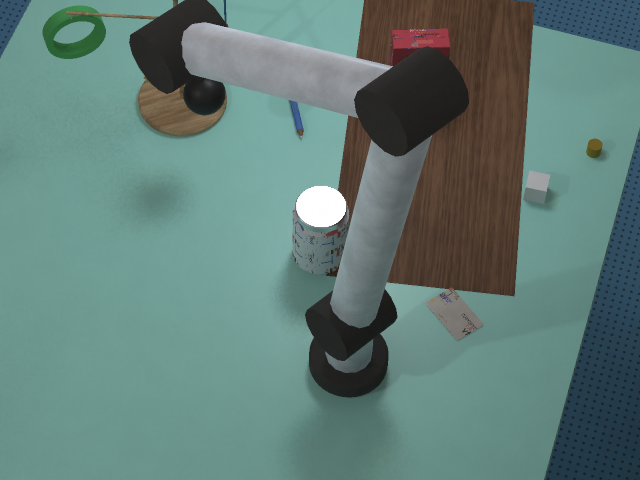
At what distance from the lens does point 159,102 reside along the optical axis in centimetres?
310.1

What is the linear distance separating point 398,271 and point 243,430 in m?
0.38

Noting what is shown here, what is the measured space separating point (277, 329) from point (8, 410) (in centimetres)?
43.9

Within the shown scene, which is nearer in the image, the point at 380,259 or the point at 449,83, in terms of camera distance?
the point at 449,83

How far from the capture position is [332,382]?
109.38 inches

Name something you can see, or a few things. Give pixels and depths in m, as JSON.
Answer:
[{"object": "jar", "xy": [319, 229], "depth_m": 2.819}, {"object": "ball", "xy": [204, 95], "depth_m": 2.860}]

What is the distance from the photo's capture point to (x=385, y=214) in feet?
7.75

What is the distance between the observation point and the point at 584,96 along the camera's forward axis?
3143 millimetres

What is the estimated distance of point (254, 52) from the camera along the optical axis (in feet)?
7.54

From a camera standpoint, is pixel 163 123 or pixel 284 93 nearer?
pixel 284 93

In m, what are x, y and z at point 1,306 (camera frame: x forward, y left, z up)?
(2.883, 0.510, -0.106)

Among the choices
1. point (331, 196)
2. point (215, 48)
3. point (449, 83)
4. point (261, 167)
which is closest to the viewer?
point (449, 83)

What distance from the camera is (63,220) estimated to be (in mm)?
2978

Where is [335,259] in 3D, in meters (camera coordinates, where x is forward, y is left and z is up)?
(2.898, -0.025, -0.031)

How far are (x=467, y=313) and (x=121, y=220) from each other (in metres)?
0.59

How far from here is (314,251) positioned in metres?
2.87

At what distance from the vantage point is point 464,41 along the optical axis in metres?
3.21

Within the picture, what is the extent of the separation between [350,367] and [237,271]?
0.914 ft
